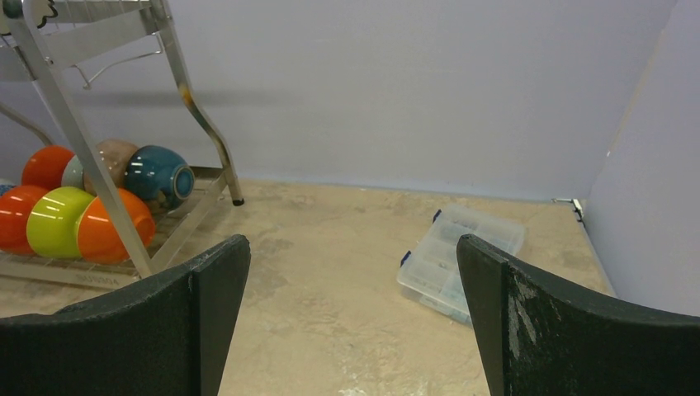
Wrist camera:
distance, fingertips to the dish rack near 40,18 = 36 cm.
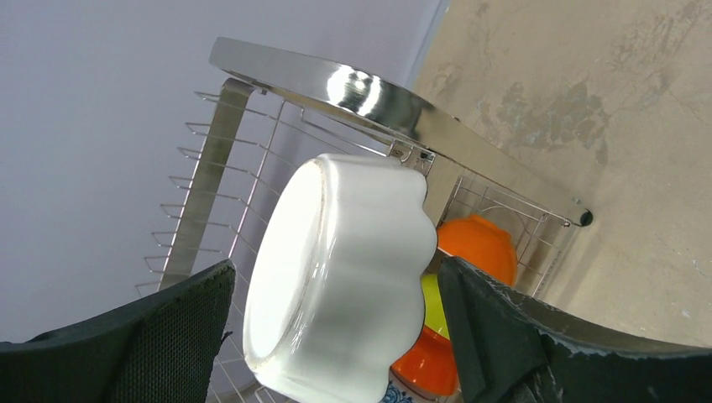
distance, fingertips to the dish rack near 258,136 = 45 cm.
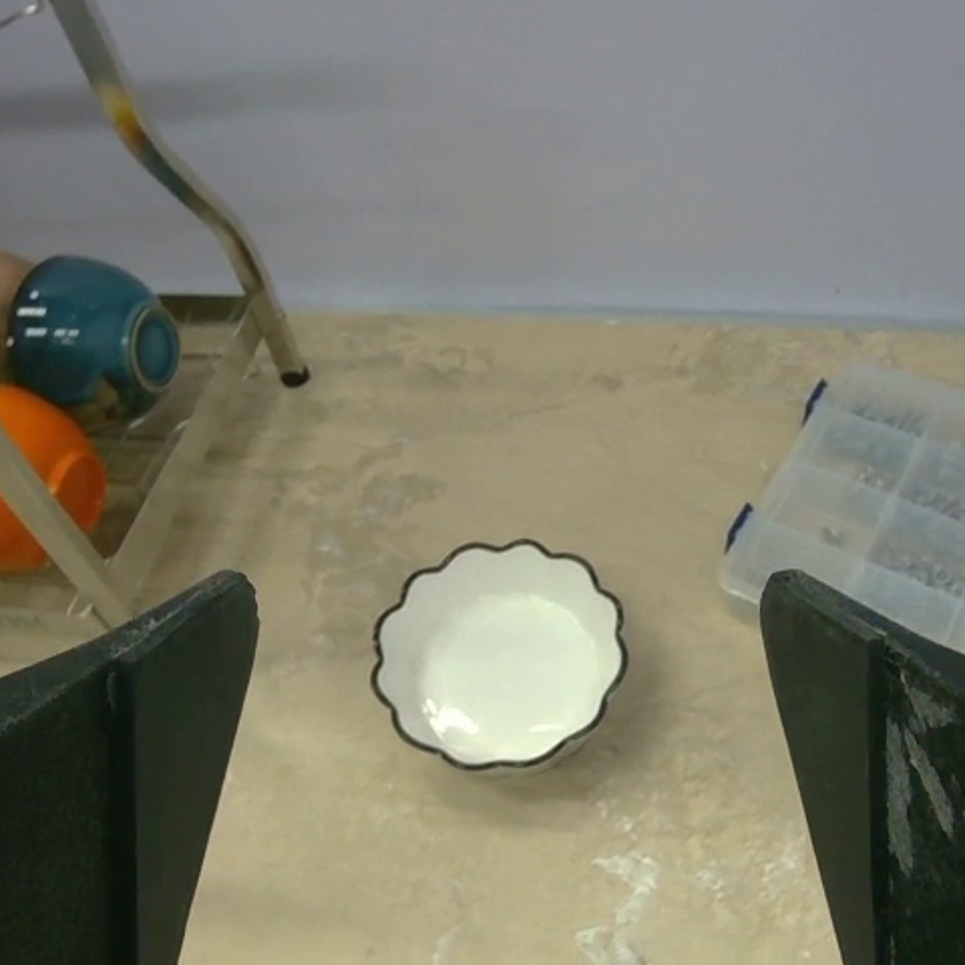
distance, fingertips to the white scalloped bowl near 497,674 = 37 cm.
